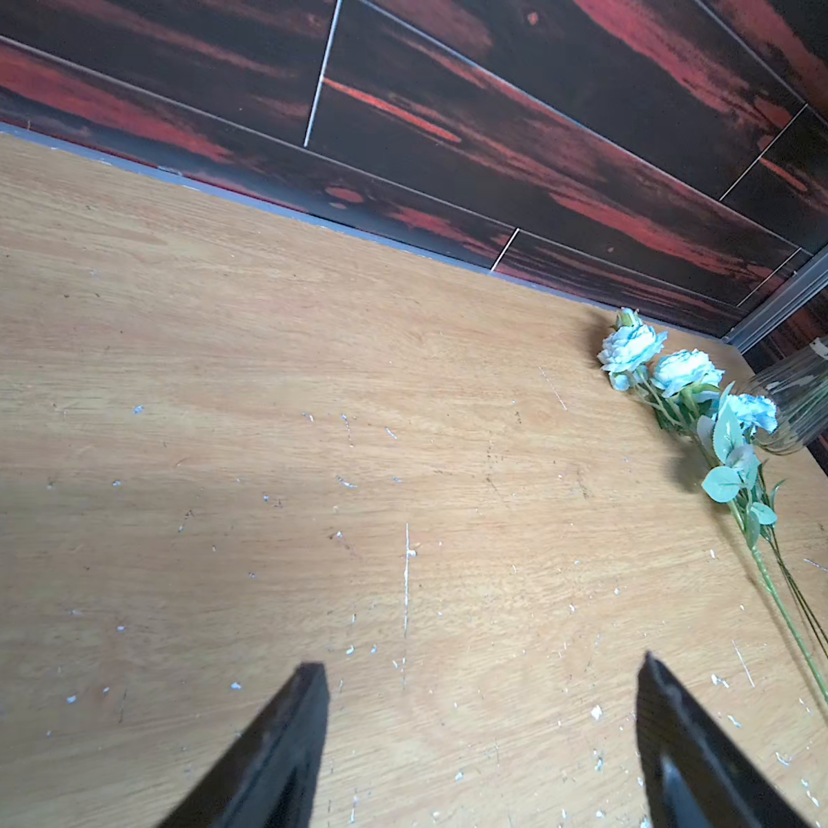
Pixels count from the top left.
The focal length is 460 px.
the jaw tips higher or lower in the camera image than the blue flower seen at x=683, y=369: lower
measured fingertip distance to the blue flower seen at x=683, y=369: 44.4 cm
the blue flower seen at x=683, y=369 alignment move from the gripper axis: 21.5 cm to the right; 8.2 cm down
